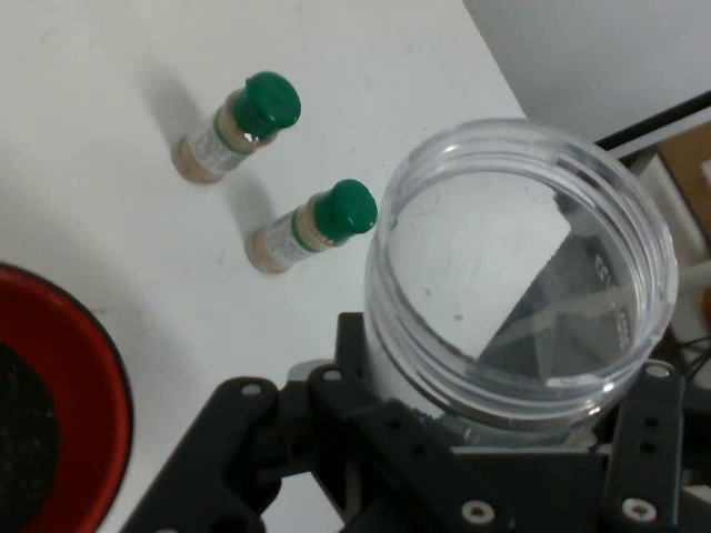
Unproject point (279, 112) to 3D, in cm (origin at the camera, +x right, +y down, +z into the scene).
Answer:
(-4.5, -9.1, 39.8)

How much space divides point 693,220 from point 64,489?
3.814ft

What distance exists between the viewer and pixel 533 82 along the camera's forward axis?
107.7 cm

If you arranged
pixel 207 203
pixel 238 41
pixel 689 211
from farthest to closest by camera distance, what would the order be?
1. pixel 689 211
2. pixel 238 41
3. pixel 207 203

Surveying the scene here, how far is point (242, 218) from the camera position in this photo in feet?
1.59

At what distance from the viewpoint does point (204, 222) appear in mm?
462

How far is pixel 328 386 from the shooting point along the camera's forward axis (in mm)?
138

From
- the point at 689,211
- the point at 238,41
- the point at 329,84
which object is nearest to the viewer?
the point at 238,41

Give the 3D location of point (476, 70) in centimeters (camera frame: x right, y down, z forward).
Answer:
(13.0, -21.4, 73.5)

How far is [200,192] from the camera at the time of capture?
1.533 feet

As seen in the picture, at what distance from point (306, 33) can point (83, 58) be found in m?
0.20

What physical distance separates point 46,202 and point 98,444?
0.15 m

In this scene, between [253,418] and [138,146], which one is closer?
[253,418]

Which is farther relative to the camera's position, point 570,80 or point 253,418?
point 570,80

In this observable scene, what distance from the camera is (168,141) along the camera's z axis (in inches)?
18.20

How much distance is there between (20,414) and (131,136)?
192 millimetres

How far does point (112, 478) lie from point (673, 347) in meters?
1.11

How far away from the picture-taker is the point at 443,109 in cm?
67.8

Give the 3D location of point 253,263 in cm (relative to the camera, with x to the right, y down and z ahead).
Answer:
(-7.3, -0.2, 47.6)

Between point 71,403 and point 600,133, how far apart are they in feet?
3.16

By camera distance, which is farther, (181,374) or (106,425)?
(181,374)

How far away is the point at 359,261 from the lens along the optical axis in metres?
0.55

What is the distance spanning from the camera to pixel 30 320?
33.4 cm
